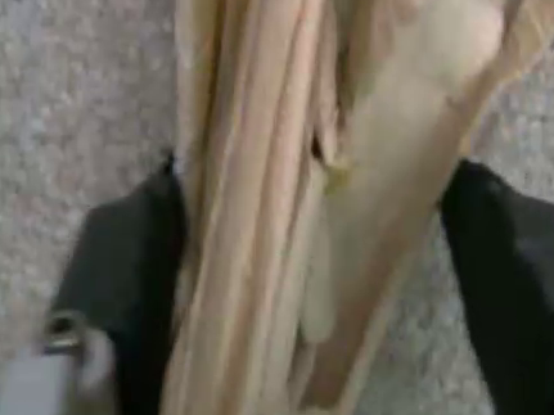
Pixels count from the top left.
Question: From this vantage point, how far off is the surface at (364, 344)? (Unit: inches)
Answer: I'd say 5.1 inches.

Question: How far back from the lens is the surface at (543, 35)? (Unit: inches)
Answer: I'd say 5.2 inches.

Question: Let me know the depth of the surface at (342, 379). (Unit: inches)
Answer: Around 5.2 inches.

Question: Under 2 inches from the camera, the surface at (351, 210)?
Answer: no

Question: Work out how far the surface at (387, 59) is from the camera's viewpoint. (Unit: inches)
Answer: Roughly 4.6 inches from the viewpoint.

